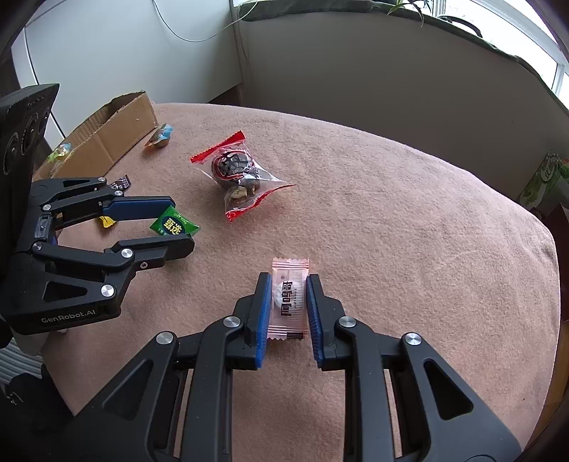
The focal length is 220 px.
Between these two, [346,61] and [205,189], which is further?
[346,61]

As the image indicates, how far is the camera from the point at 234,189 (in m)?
0.156

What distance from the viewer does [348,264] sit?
138mm

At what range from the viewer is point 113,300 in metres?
0.074

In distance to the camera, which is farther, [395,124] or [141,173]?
[395,124]

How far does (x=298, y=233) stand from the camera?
0.505ft

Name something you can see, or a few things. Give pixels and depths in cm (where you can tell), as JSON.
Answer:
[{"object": "cardboard box", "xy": [106, 131]}, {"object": "pale pink candy wrapper", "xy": [288, 299], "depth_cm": 11.7}]

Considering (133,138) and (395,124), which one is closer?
(133,138)

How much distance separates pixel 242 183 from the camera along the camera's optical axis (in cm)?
15.3

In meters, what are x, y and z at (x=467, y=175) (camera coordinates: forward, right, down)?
(0.176, 0.201, -0.055)

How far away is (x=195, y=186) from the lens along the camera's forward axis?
7.44 inches

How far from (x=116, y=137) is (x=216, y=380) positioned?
0.317 metres

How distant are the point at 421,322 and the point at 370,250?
0.062 metres

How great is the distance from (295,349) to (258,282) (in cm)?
4.6

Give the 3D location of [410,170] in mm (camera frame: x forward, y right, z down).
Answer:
(183, 120, -53)

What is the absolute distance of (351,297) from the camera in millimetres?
126

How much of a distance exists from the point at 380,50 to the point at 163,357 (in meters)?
0.676

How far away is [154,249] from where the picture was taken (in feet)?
0.377
